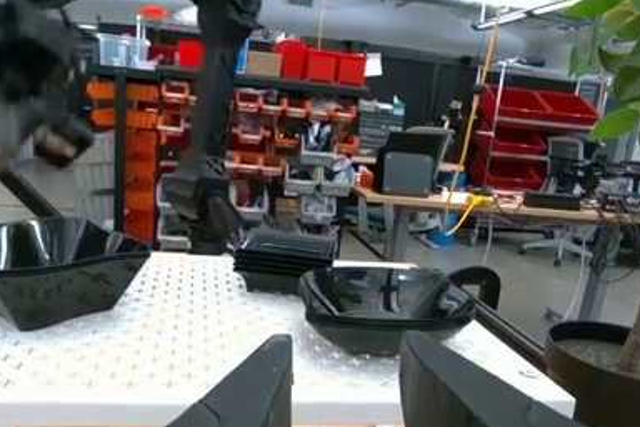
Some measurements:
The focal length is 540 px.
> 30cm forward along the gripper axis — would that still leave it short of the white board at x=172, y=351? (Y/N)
N
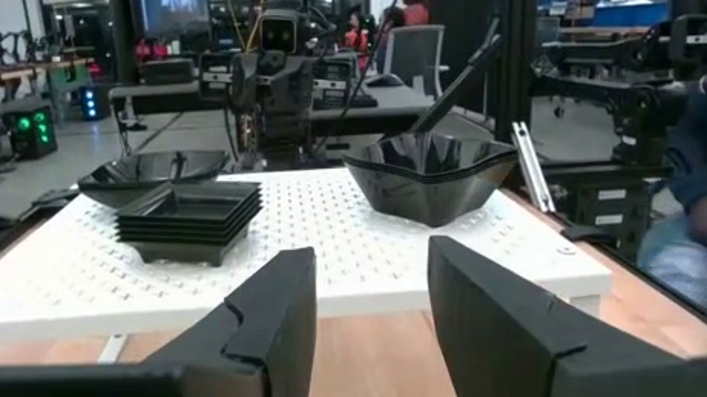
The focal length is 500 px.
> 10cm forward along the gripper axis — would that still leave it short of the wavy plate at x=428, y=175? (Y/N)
Y
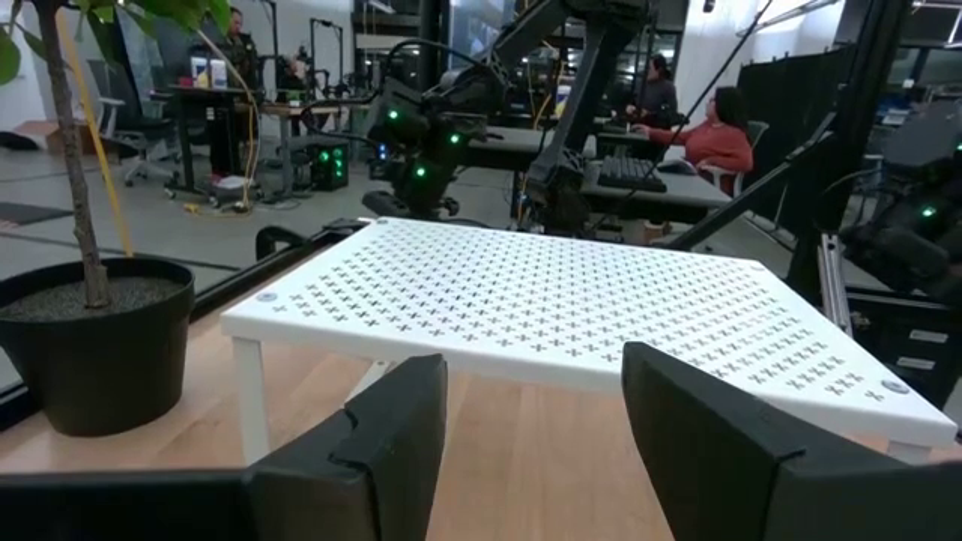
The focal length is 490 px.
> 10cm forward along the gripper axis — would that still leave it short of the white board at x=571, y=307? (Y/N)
Y
